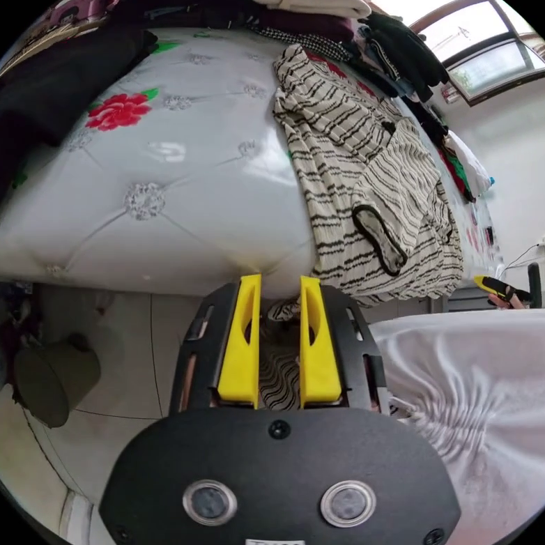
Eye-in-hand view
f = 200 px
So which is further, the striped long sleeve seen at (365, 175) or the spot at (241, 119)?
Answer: striped long sleeve seen at (365, 175)
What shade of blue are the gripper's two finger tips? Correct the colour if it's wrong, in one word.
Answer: Yellow
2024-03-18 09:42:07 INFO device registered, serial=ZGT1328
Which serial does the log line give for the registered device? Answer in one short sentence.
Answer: The registered device's serial is ZGT1328.
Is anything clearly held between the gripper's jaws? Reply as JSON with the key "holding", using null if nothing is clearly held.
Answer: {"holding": null}
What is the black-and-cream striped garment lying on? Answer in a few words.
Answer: On the shiny white padded surface
